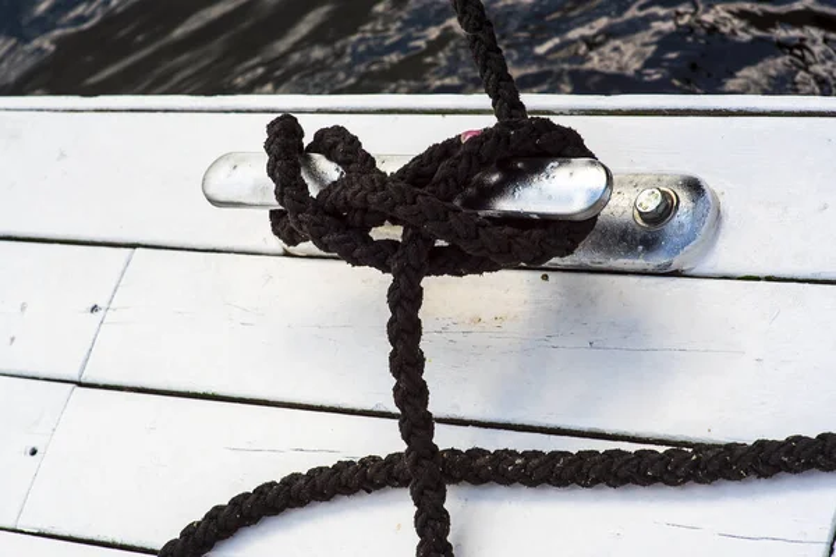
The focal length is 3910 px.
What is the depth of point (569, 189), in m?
2.116
